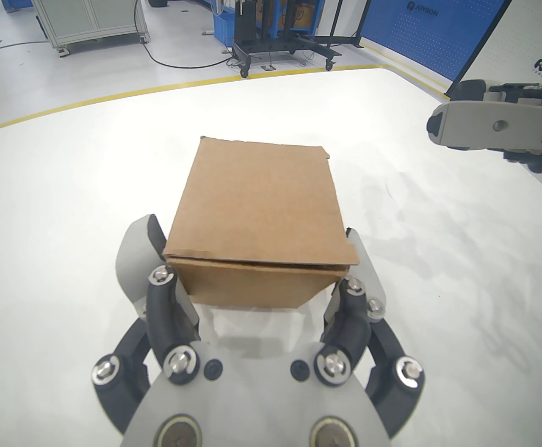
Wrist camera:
point (x=80, y=200) camera depth: 18.3 centimetres
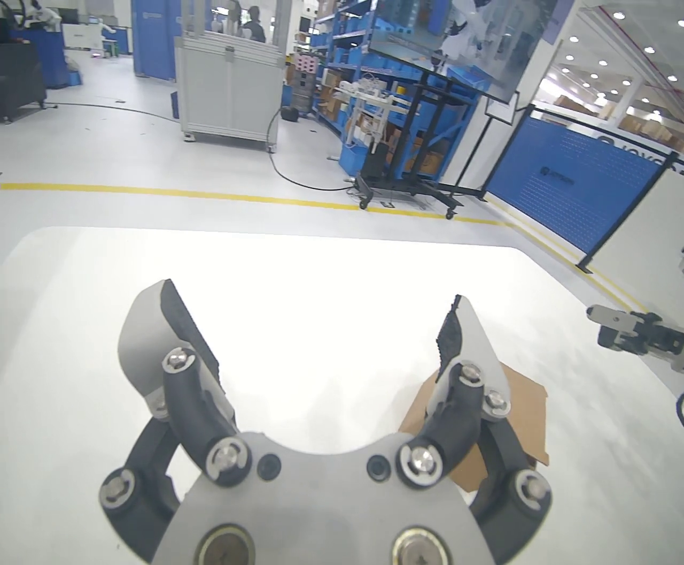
point (x=328, y=368) camera depth: 28.2 centimetres
